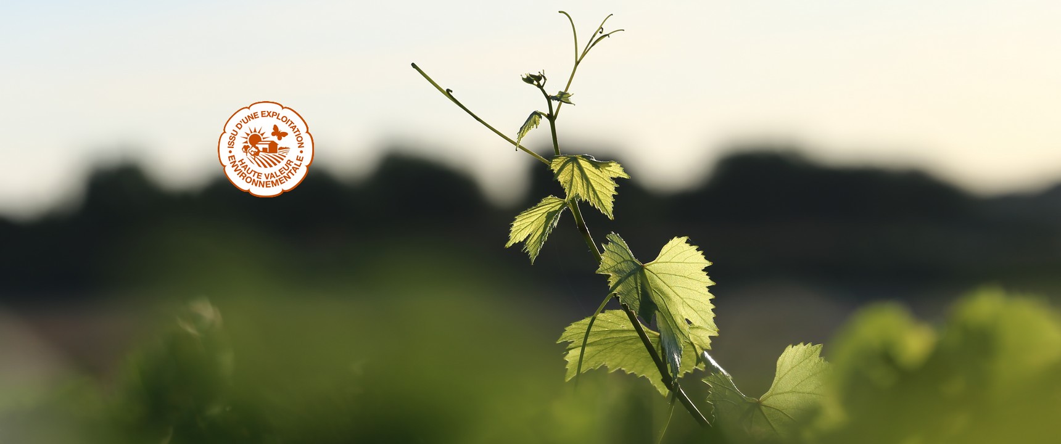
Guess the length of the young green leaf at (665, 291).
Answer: Approx. 9.5 centimetres
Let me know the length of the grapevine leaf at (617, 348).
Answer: Approx. 9.1 centimetres
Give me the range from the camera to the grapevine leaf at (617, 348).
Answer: Approx. 75.2 centimetres
